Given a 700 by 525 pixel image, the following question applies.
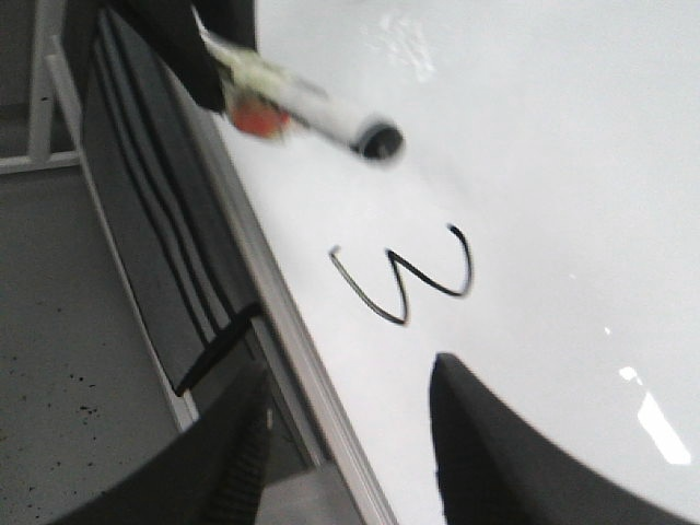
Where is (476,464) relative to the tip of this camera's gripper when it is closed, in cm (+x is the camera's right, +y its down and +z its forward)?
(1.8, 0.1, -3.4)

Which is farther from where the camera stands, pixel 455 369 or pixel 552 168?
pixel 552 168

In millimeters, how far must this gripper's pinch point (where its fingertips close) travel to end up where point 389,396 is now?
206

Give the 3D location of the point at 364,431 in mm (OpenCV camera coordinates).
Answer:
(6, 108, 320)

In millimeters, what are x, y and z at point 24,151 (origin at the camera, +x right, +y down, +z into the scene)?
(-664, -200, 1088)

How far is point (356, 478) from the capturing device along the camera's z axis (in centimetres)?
31.7

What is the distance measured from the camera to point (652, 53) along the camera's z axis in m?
0.267

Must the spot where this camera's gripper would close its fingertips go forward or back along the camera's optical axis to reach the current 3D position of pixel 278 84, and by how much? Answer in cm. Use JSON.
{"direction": "forward", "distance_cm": 5.4}

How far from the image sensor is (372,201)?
32.6cm

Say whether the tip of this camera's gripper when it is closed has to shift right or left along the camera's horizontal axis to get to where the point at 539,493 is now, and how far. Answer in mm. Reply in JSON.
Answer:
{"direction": "right", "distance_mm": 22}

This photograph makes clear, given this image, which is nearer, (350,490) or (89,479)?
(350,490)

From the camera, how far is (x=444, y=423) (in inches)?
3.99

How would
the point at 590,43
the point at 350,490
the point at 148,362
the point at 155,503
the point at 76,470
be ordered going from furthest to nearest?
the point at 148,362, the point at 76,470, the point at 350,490, the point at 590,43, the point at 155,503

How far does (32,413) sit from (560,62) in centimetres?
103.0

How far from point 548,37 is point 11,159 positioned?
1127 millimetres

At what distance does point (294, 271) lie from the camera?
345 millimetres

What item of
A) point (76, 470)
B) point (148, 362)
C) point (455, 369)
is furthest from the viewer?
point (148, 362)

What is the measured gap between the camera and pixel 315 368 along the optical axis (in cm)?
33.4

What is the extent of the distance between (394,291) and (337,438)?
95 millimetres

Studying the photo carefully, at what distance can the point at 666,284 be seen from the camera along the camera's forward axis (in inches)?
10.32

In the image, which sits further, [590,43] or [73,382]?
[73,382]

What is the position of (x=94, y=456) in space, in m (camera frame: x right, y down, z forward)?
(-0.468, 0.370, 0.972)

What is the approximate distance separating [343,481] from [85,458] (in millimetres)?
828

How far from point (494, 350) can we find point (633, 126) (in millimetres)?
135

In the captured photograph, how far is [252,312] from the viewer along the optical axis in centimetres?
45.5

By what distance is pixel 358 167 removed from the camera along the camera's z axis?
331 mm

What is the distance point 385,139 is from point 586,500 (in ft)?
0.364
